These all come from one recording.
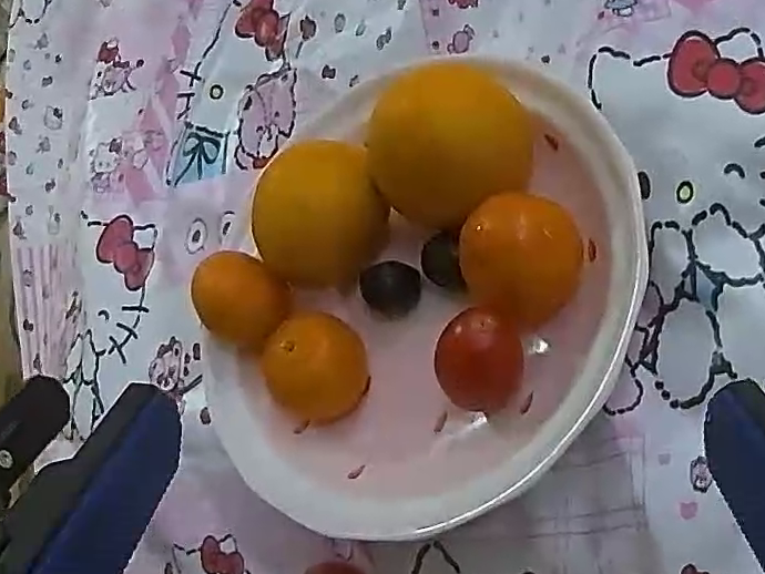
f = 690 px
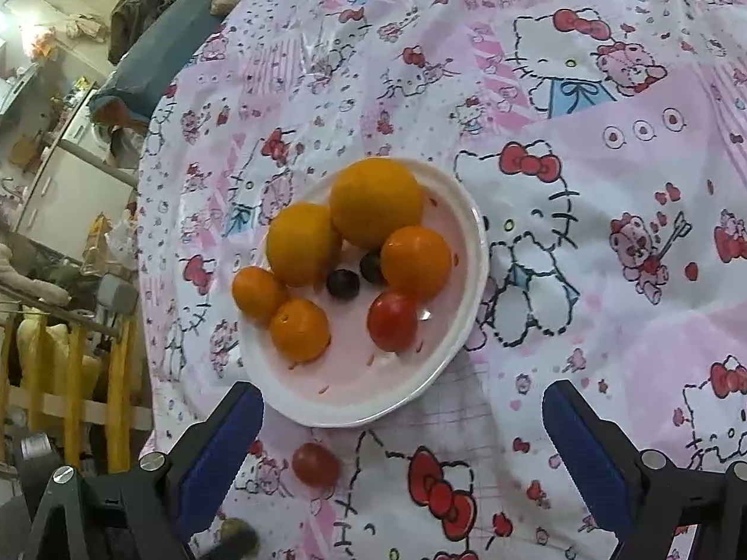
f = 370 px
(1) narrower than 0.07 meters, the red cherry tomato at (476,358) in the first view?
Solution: yes
